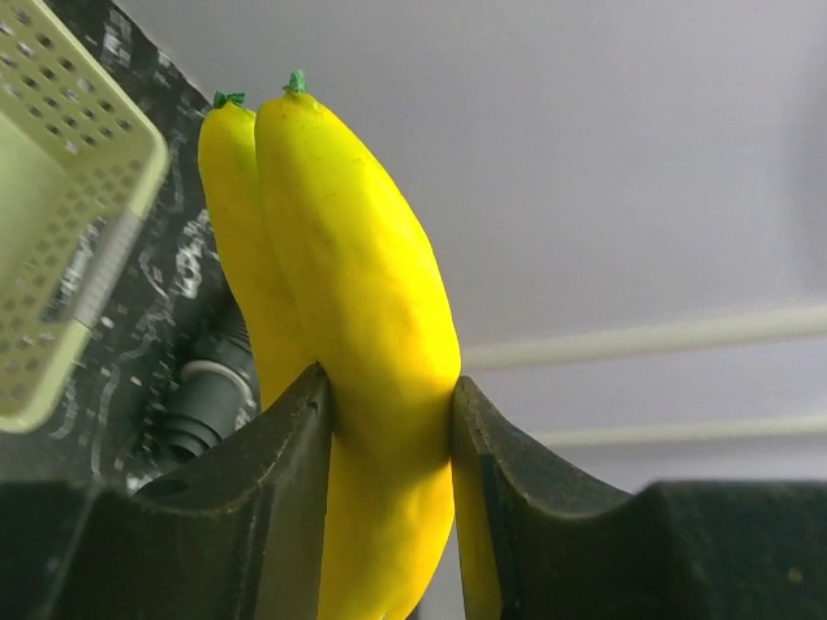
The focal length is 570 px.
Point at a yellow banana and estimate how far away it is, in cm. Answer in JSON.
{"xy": [360, 261], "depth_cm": 11.5}
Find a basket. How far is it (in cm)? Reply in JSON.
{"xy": [55, 261], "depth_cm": 32.9}
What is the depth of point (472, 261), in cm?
79.9
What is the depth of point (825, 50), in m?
0.46
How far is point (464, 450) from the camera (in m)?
0.11
